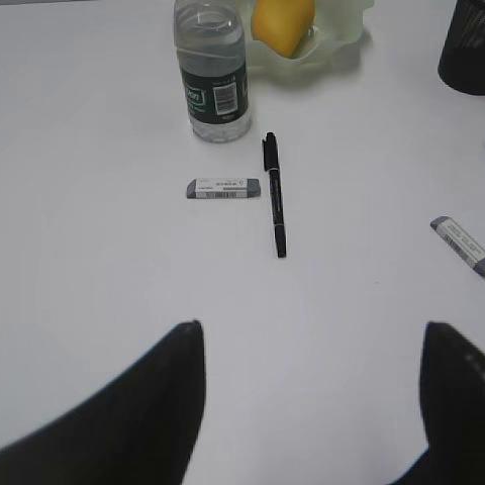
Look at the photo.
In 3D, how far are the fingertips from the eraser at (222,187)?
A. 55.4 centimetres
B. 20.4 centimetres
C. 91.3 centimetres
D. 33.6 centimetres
D
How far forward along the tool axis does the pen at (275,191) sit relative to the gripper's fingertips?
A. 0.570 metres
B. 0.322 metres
B
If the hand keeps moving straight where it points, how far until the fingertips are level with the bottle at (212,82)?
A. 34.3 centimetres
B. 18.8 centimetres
A
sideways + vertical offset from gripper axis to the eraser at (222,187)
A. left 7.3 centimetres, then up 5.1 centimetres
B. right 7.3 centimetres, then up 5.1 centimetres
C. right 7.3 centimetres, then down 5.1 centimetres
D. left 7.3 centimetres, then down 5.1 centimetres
D
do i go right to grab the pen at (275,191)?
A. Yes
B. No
B
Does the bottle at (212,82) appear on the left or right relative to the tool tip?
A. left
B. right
A
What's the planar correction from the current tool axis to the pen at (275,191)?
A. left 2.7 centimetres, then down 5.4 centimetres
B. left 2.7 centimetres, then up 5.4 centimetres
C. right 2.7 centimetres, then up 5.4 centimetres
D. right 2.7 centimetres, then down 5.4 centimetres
A
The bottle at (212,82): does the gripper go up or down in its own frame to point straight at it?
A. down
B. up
B
